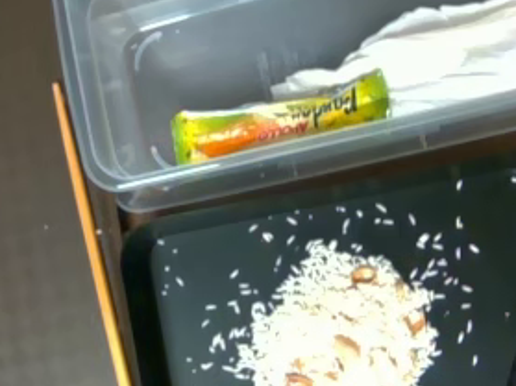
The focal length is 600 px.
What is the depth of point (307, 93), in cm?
36.9
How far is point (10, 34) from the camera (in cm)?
43.0
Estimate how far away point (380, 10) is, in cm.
39.4
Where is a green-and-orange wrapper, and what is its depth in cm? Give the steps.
Pixel: (219, 133)
Endpoints: (174, 140), (387, 95)
Apparent size = √((387 − 174)² + (140 − 95)²) = 218 px
Real size ≈ 13.2 cm
Depth = focal length × real size ÷ apparent size = 600 × 13.2 ÷ 218 = 36.3 cm
